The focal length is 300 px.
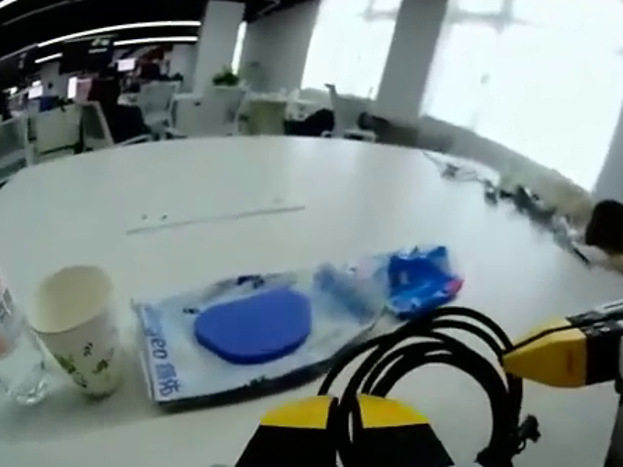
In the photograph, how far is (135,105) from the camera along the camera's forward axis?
1.57 meters

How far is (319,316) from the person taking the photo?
27.3 cm

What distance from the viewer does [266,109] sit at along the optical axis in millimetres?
2941

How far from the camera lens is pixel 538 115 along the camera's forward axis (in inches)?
63.27

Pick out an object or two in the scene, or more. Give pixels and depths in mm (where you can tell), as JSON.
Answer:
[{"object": "cable", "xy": [431, 374]}, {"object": "clear packet", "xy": [256, 329]}, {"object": "cup", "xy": [81, 329]}, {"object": "table", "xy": [207, 192], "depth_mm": 515}]

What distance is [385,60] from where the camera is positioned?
269.9 cm

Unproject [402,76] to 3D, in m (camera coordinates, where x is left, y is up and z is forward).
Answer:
(-0.859, 1.599, 2.575)

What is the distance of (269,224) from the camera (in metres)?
0.44

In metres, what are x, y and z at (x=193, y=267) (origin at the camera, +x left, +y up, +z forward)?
(0.135, -0.036, 0.321)

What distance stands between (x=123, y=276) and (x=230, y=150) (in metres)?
0.57

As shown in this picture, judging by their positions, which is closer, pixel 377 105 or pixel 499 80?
pixel 499 80

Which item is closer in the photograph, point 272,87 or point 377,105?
point 377,105

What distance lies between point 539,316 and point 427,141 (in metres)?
2.43

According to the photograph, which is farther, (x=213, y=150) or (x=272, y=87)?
(x=272, y=87)

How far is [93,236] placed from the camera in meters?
0.34

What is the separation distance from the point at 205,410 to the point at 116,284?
18.3cm

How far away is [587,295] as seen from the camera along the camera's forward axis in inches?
16.50

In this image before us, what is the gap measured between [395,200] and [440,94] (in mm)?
2280
